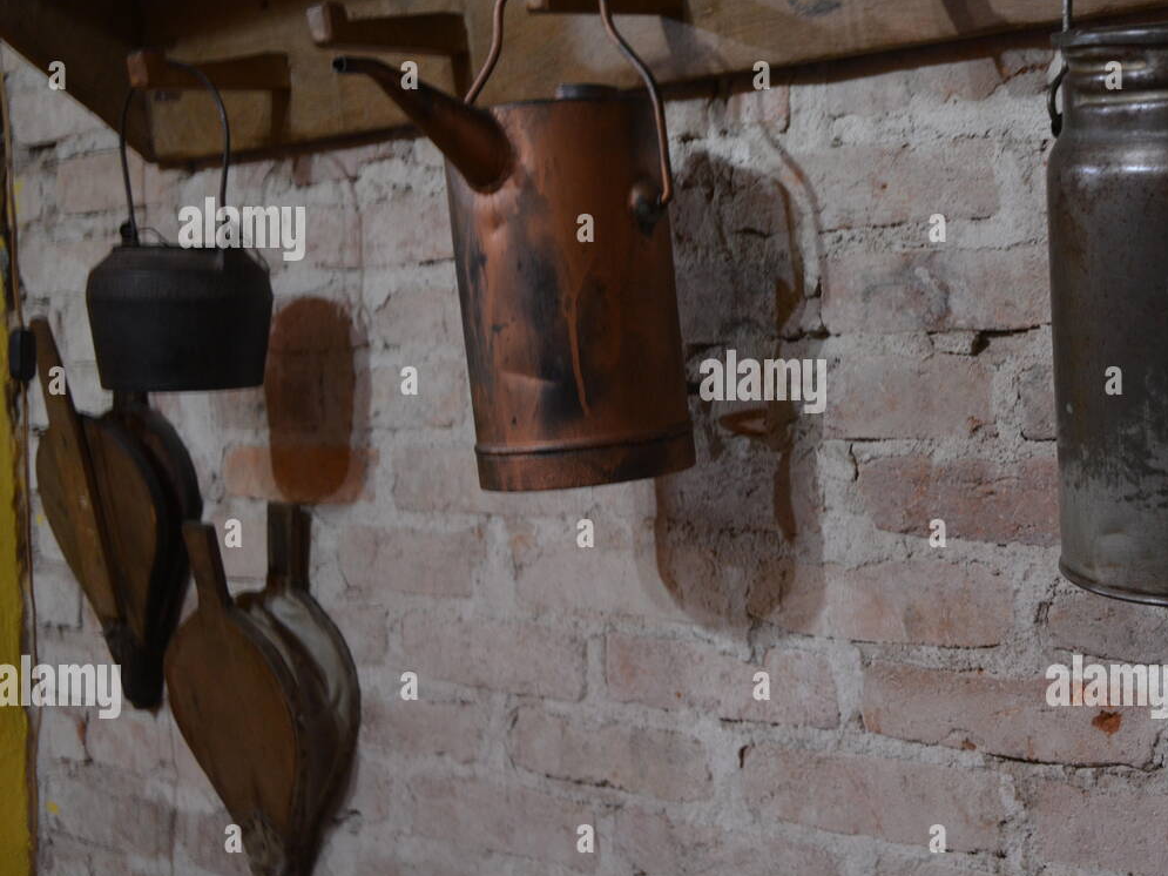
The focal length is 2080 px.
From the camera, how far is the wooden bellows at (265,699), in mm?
Somewhere near 1715 mm.

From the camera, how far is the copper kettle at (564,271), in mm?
Somewhere near 1359 mm.

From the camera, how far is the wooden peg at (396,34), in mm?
Somewhere near 1524 mm.

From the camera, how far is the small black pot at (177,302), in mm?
Somewhere near 1574 mm.

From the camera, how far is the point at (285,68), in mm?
Somewhere near 1681 mm.

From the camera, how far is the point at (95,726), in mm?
Somewhere near 1958 mm.

